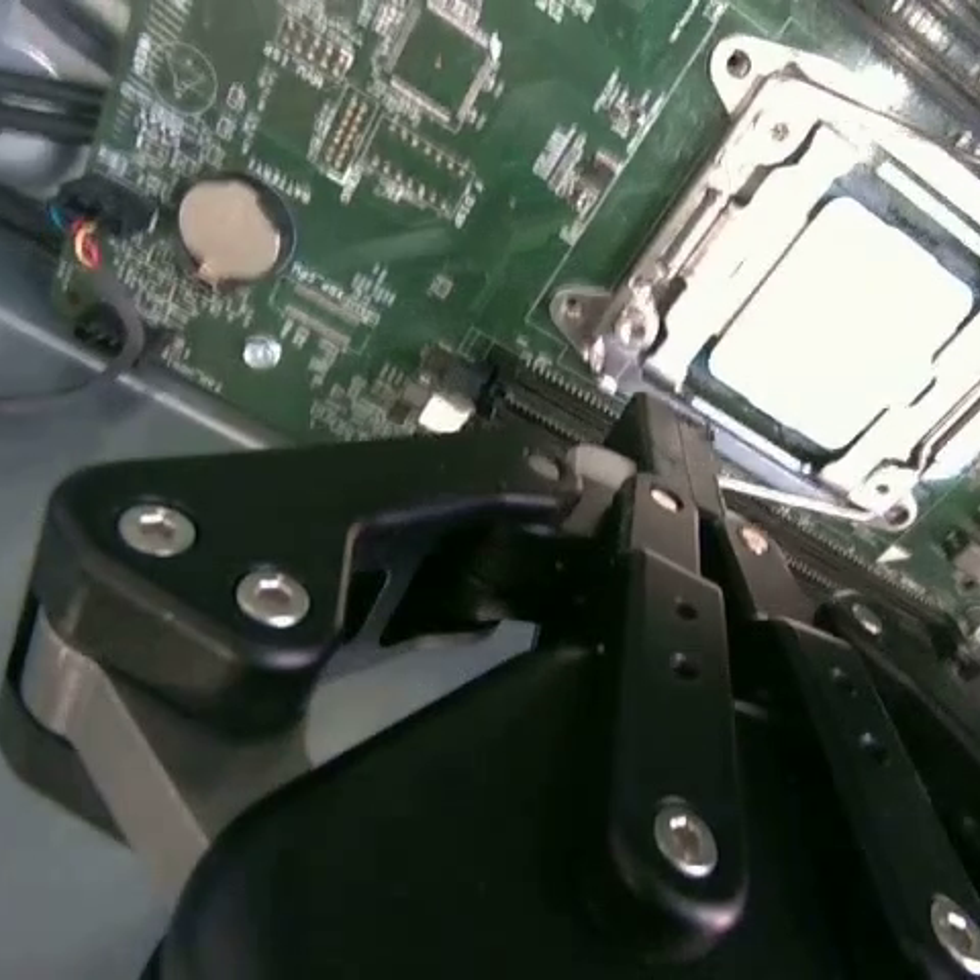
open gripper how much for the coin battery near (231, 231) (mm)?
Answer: 22 mm
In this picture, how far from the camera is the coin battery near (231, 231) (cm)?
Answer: 16.0 cm
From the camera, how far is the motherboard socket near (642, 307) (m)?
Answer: 0.167 m
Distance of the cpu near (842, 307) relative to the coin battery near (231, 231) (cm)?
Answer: 12.4 cm
